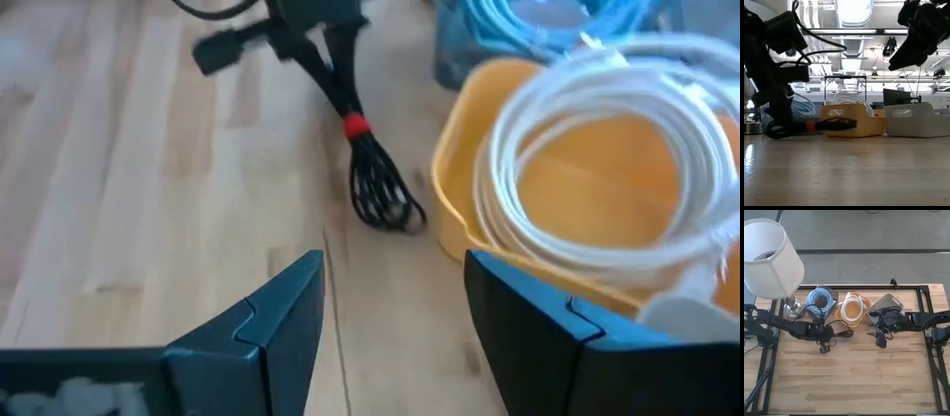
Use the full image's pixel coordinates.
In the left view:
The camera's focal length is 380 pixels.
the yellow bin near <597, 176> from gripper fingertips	26 centimeters
